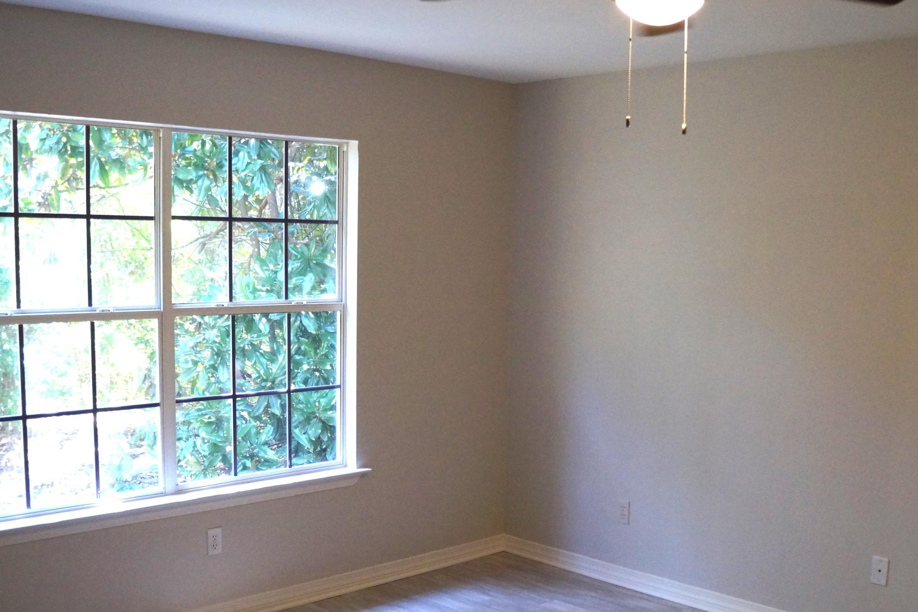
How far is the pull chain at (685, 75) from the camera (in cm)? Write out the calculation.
Edges: (686, 17), (684, 135)
Real size: about 28.5 cm
Size in pixels = sqrt((686 - 684)^2 + (135 - 17)^2) = 118 px
Focal length: about 1000 px
Depth = focal length * real size / size in pixels = 1000 * 28.5 / 118 = 241.5 cm
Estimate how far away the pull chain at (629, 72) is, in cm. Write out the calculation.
Edges: (630, 18), (628, 127)
Real size: about 25.1 cm
Size in pixels = sqrt((630 - 628)^2 + (127 - 18)^2) = 109 px
Depth = focal length * real size / size in pixels = 1000 * 25.1 / 109 = 230.3 cm
